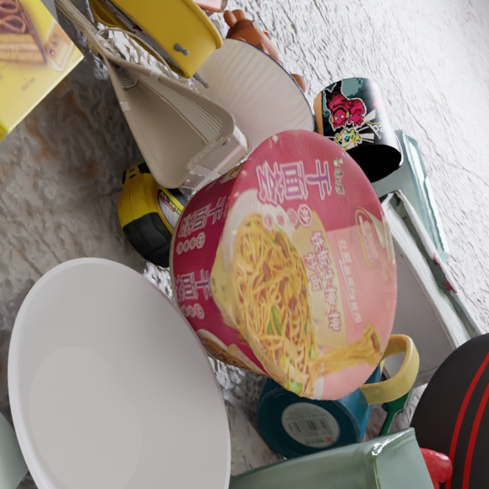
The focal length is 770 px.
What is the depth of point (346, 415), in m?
0.546
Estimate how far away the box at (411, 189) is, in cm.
94.2
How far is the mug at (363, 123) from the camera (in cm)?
91.9
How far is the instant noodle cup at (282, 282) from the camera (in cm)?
53.6
